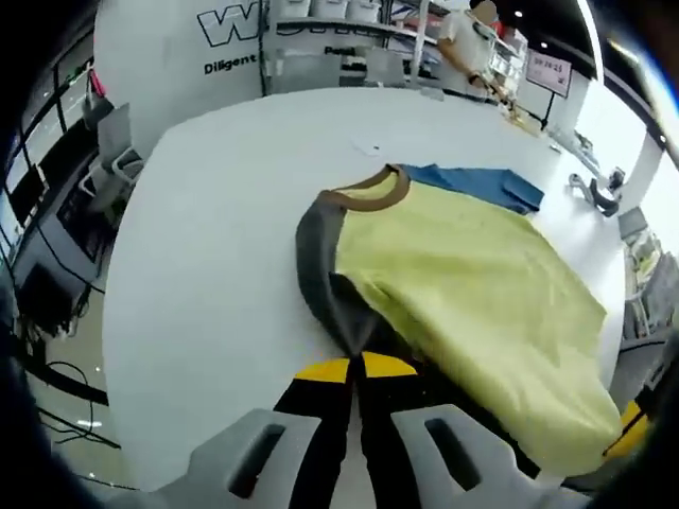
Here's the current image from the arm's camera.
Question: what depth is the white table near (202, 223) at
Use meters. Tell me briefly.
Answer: 0.239 metres or so.

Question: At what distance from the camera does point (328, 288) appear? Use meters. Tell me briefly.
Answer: Roughly 0.176 metres.

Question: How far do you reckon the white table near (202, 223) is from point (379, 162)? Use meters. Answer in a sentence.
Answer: It comes to 0.272 metres.

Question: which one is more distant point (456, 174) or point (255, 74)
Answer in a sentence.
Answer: Point (255, 74) is deeper.

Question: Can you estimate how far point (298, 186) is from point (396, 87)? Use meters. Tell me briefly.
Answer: Roughly 2.154 metres.

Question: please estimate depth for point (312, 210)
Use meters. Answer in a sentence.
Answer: Its depth is about 0.236 metres.

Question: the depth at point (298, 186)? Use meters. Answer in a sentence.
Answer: The depth is 0.284 metres.

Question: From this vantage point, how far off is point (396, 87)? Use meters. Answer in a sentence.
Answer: Its depth is about 1.696 metres.

